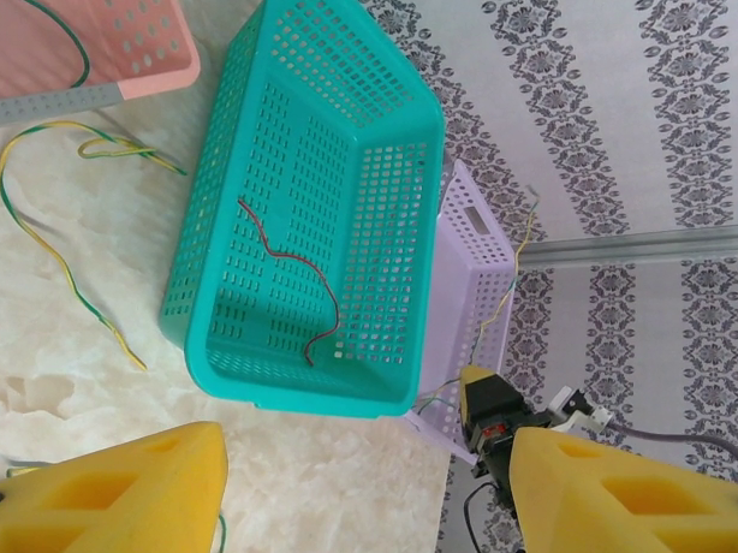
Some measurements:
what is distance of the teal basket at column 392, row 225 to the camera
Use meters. 0.527 meters
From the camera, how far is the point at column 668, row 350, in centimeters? 70.5 centimeters
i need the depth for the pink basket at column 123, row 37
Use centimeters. 33.3 centimeters
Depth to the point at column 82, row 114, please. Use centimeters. 33.0 centimeters
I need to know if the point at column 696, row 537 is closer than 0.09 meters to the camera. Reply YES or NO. YES
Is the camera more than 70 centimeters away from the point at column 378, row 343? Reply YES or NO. NO
